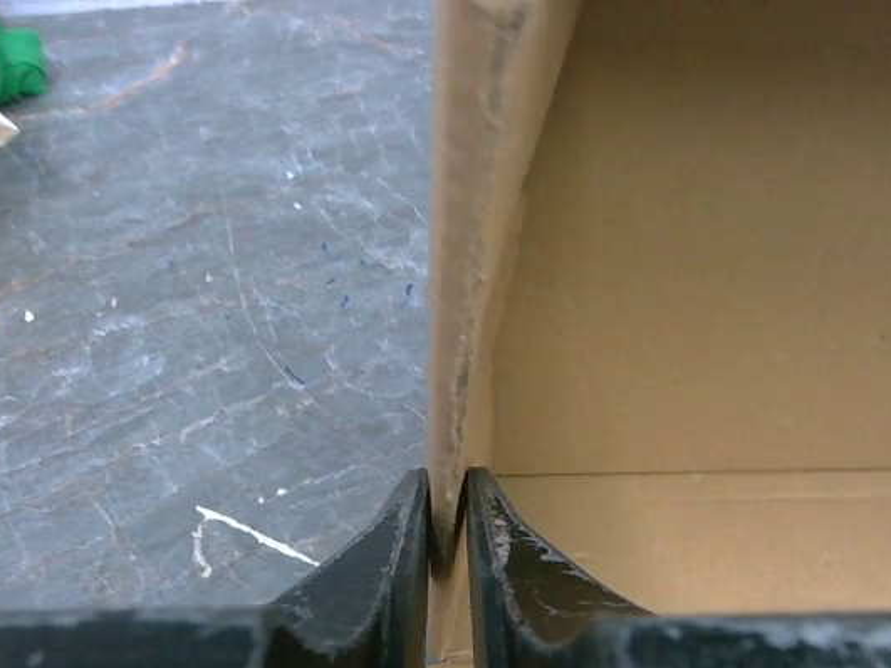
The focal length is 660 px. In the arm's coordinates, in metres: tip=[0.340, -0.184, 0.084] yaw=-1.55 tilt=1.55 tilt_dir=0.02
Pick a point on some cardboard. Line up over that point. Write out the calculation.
Cardboard: at (703, 234)
Spot straight below the gripper: (434, 602)
Offset right in the image: about 0.061 m
Offset up in the image: about 0.048 m
Image right, in the arm's axes = (cos(yaw), sin(yaw)) = (cos(-1.55), sin(-1.55)) = (0.021, -1.000)
Image up, in the arm's axes = (-sin(yaw), cos(yaw)) = (1.000, 0.021)
Move = offset right * image right + offset up * image up = 0.061 * (0.021, -1.000) + 0.048 * (1.000, 0.021) = (0.049, -0.060) m
New position = tip + move = (0.340, -0.184) + (0.049, -0.060) = (0.389, -0.244) m
Length of the move = sqrt(0.049^2 + (-0.060)^2) = 0.077 m
Lined up already (within 0.02 m)? 0.077 >= 0.02, so no
